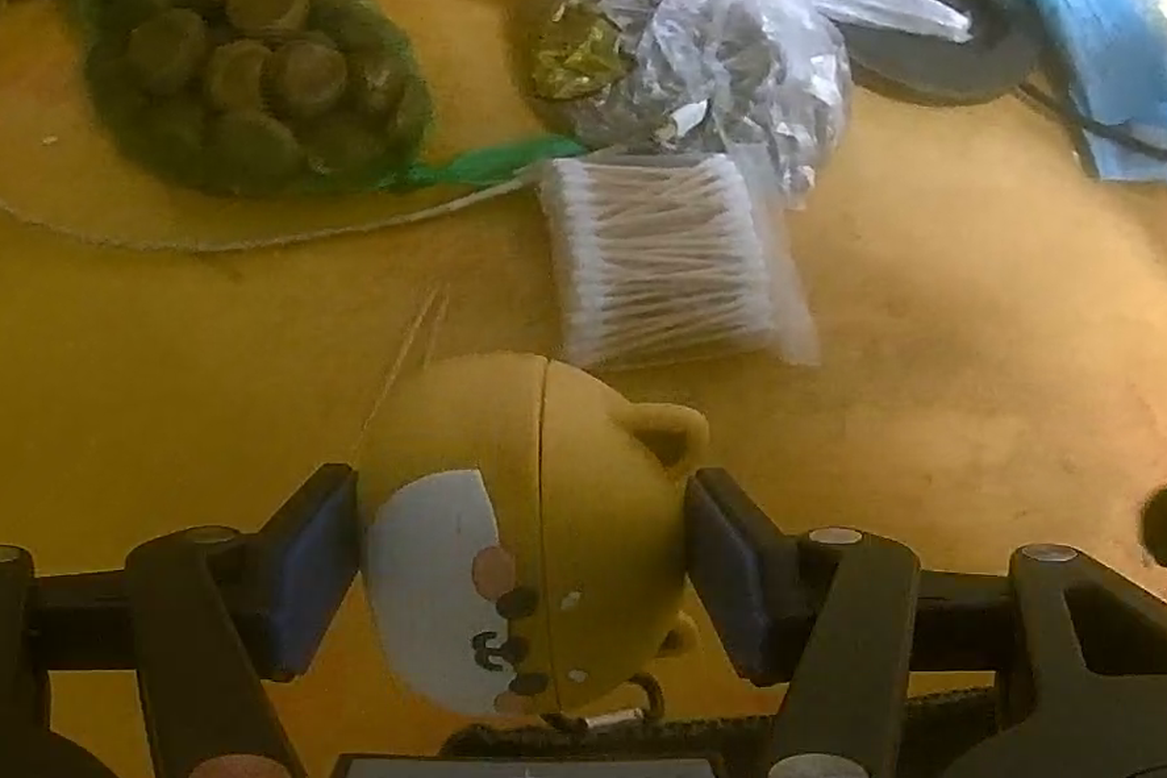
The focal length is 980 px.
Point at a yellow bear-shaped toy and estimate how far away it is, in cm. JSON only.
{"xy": [516, 490], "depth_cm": 12.6}
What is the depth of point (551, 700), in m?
0.131
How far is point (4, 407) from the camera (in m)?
0.300
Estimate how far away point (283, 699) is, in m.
0.264
